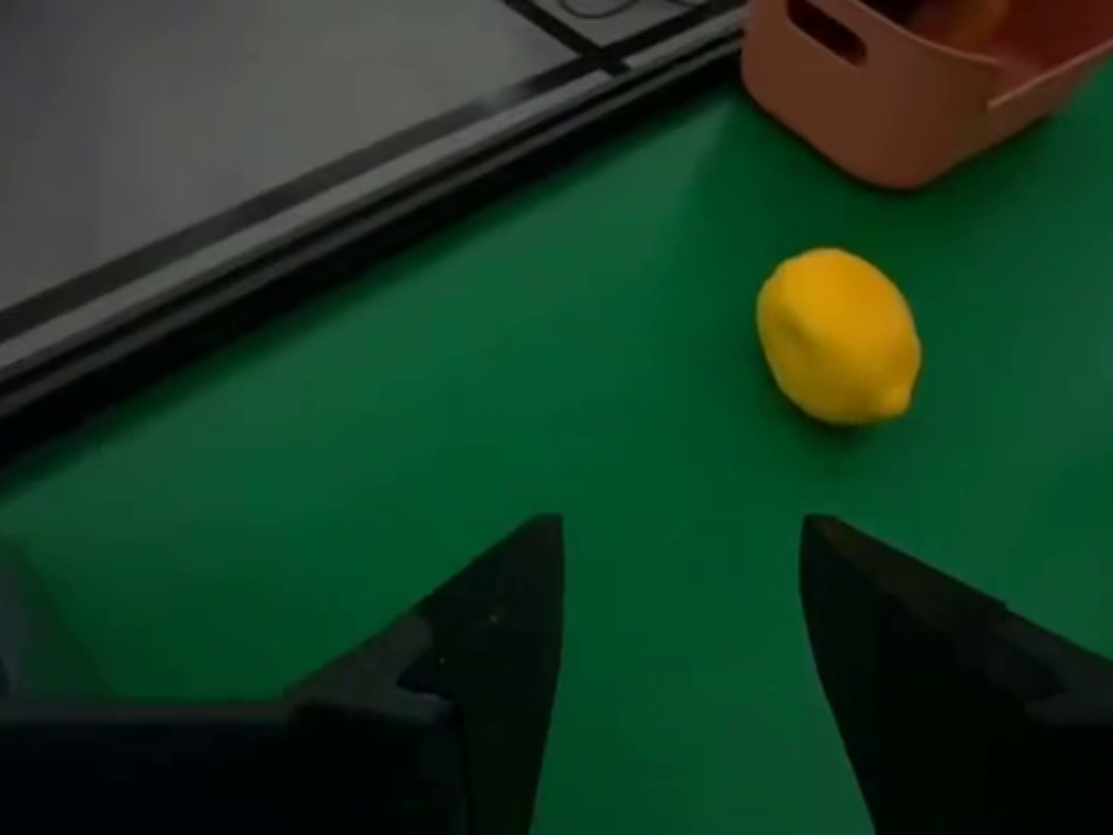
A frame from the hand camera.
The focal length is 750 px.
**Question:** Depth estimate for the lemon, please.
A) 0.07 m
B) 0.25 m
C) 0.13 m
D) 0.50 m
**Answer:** B) 0.25 m

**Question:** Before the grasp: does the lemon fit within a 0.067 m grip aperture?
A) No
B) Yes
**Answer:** B) Yes

